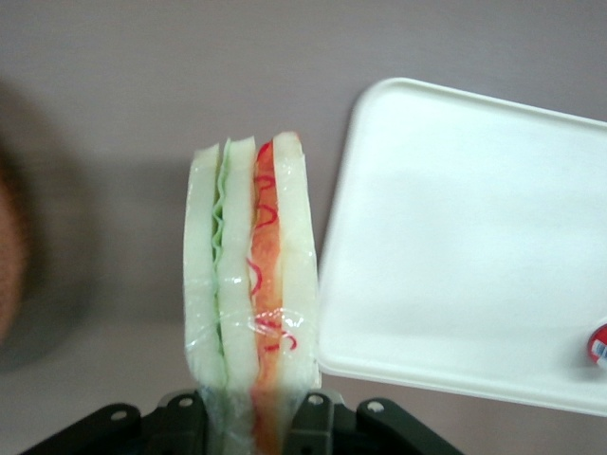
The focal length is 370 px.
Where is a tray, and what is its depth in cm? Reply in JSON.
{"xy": [455, 237], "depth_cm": 32.2}
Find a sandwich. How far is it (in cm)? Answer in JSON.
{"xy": [251, 283], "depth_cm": 11.6}
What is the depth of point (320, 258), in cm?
32.8
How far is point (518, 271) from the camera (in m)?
0.331
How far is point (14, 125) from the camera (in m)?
0.293
